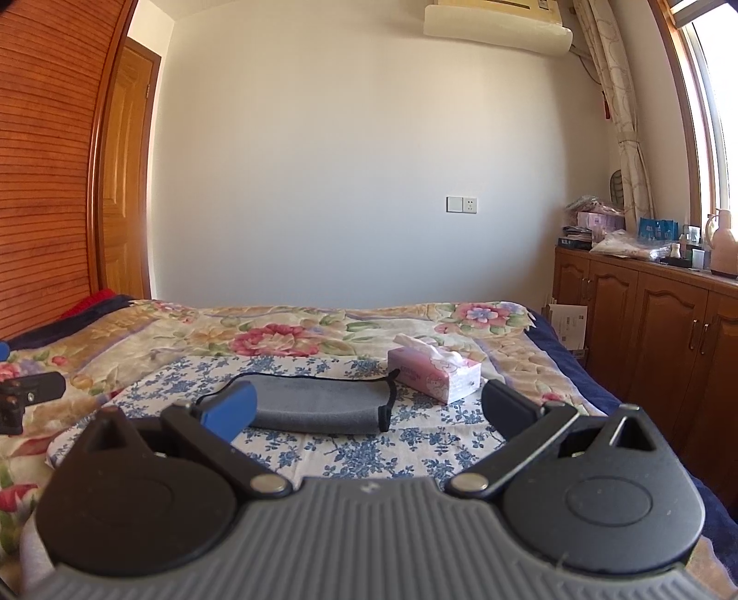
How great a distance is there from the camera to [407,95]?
1.649 metres

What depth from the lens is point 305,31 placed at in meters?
1.567

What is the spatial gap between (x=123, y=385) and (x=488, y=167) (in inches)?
74.14

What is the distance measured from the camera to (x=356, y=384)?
59.7 centimetres

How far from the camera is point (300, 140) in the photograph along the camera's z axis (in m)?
1.730

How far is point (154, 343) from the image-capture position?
812 mm

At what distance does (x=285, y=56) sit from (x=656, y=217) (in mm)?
2241

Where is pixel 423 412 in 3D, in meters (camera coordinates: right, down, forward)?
(0.082, 0.172, 0.512)

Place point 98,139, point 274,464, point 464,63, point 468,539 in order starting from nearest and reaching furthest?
point 468,539, point 274,464, point 98,139, point 464,63

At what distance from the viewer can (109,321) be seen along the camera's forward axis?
0.812m

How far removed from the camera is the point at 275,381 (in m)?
0.599

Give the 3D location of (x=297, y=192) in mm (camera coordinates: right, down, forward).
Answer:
(-408, -607, 1797)

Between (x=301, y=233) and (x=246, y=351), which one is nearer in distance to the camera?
(x=246, y=351)

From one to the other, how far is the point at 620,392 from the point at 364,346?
1.119 m

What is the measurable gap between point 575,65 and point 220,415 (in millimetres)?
2494

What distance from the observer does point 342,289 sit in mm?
1899

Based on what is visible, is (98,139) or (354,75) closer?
(98,139)

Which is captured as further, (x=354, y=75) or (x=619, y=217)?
(x=354, y=75)

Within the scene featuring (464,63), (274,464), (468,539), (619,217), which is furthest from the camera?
(464,63)

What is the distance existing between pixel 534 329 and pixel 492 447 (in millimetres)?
643

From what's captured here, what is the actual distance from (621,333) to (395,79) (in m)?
1.725

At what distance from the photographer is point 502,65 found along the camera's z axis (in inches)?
61.47

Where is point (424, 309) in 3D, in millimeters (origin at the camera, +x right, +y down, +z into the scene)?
(174, 24, 1113)
